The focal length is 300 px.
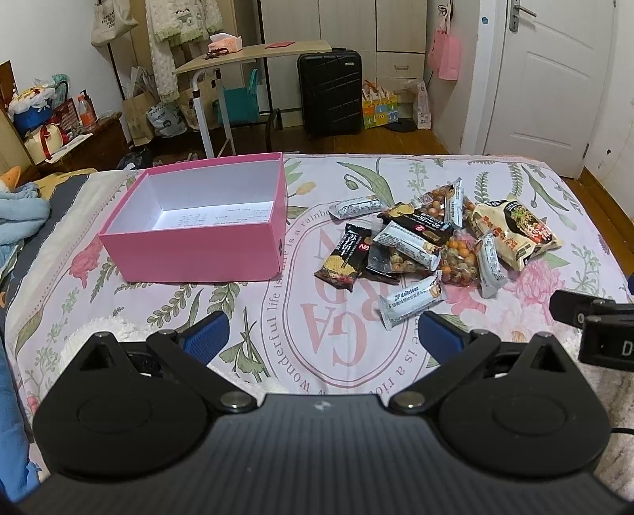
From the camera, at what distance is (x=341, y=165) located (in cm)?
66.4

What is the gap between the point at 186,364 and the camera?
2.92 inches

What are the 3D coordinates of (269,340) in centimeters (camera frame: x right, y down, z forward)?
(-6.6, 12.4, 36.5)

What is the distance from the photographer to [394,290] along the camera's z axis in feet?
1.349

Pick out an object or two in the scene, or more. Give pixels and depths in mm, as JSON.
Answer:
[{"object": "empty pink box", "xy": [190, 254], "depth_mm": 396}, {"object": "small side table", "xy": [254, 54], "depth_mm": 910}, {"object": "black suitcase", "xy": [331, 91], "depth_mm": 1539}, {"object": "large noodle packet", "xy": [515, 234], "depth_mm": 401}]

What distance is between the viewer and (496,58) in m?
1.020

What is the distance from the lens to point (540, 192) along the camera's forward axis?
548mm

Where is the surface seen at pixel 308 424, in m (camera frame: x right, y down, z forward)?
(-0.002, 0.037, 0.052)

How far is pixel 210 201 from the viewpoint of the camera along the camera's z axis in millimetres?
570

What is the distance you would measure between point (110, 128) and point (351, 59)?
129.5 centimetres

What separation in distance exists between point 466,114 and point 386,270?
1310mm

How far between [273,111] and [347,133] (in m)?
0.483

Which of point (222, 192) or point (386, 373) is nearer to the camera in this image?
point (386, 373)

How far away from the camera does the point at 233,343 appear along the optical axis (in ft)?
1.197

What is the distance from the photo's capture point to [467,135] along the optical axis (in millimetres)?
1351

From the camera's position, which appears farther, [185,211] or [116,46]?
[116,46]

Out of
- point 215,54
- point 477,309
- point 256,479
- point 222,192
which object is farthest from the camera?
point 215,54

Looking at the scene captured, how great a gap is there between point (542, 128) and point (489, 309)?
1.523 m
